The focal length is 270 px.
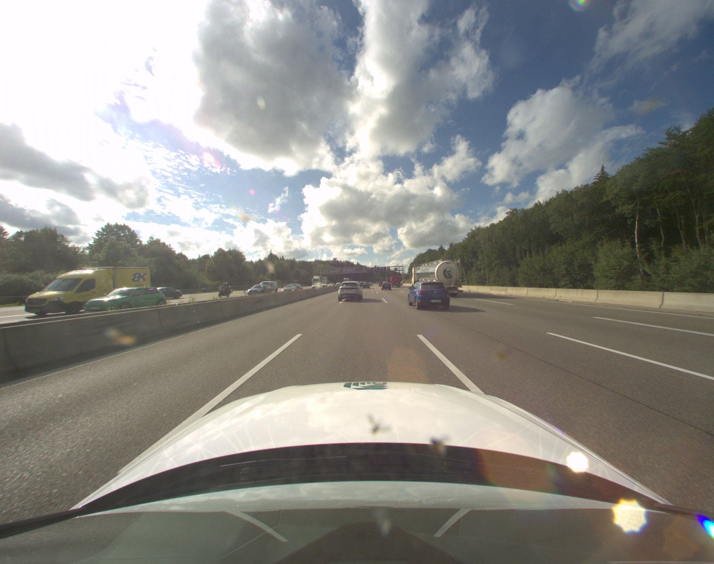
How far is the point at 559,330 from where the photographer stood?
8002 millimetres

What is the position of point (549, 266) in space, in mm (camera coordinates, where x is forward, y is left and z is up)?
(45785, -32203, 2355)

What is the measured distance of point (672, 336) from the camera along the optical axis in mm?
6924

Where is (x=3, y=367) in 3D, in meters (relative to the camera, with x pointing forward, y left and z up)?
(4.66, 6.24, -1.51)

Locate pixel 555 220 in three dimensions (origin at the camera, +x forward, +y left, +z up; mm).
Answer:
(48856, -35409, 10825)

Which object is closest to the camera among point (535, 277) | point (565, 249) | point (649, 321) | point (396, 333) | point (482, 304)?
point (396, 333)

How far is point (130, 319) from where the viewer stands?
737cm

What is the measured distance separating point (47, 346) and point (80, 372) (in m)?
1.53

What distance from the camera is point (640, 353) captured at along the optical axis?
17.5ft

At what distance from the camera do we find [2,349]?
15.6 ft

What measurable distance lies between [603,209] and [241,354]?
191 feet

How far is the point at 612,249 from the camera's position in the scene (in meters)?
35.9

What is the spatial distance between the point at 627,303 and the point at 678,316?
442cm

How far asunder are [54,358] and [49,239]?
69.1 m

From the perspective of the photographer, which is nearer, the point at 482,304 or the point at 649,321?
the point at 649,321

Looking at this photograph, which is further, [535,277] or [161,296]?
[535,277]

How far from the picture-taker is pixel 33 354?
5.12 metres

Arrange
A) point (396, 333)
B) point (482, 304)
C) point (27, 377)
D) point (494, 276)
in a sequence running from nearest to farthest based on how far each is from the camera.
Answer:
point (27, 377) < point (396, 333) < point (482, 304) < point (494, 276)

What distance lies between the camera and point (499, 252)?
62.3 m

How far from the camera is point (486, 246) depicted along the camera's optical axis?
70316 mm

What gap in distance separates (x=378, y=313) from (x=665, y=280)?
32977 millimetres

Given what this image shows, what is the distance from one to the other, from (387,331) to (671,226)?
57.2 m

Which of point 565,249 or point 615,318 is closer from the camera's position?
point 615,318
